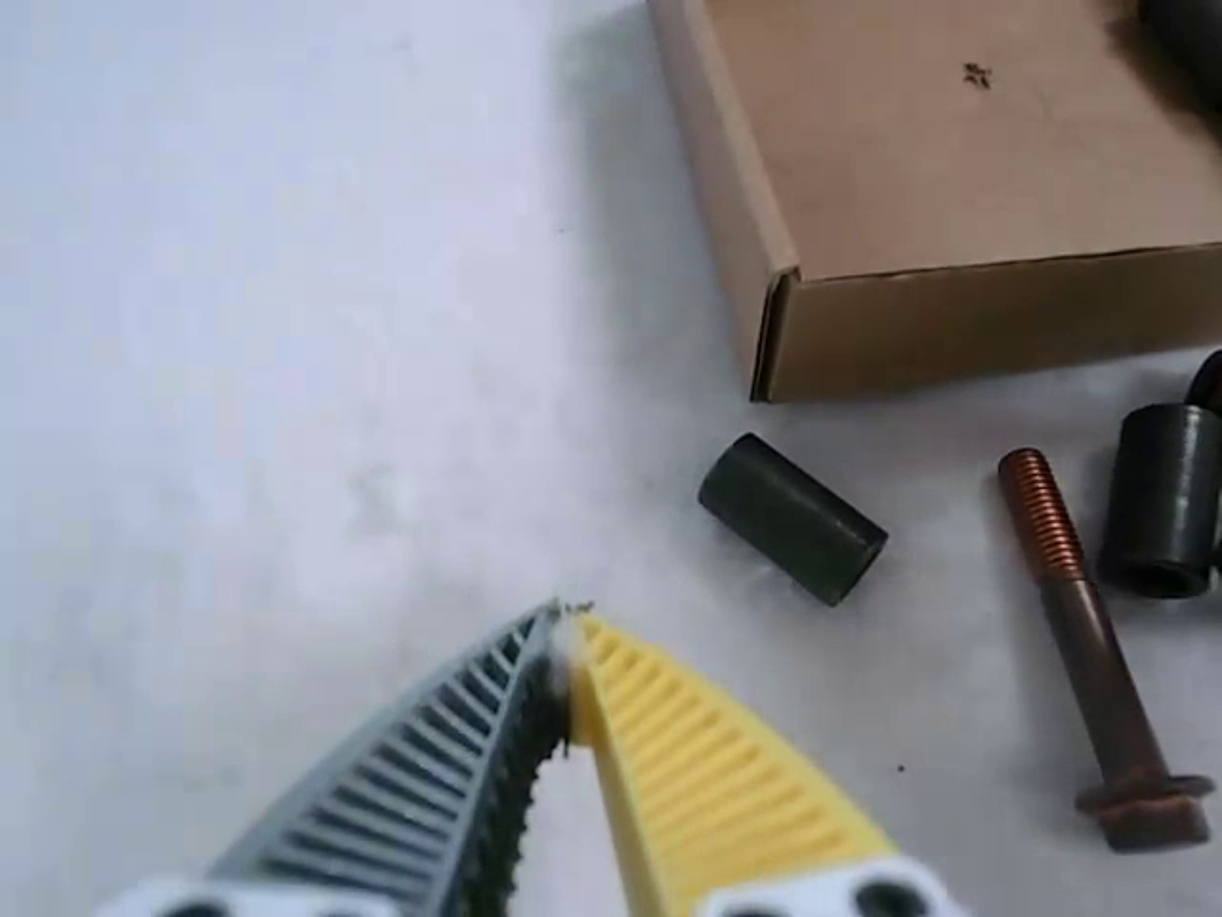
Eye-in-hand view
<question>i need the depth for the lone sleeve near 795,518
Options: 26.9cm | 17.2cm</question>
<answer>17.2cm</answer>
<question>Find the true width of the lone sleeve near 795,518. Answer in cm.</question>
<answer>1.9cm</answer>
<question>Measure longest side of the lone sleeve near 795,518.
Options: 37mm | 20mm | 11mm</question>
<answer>37mm</answer>
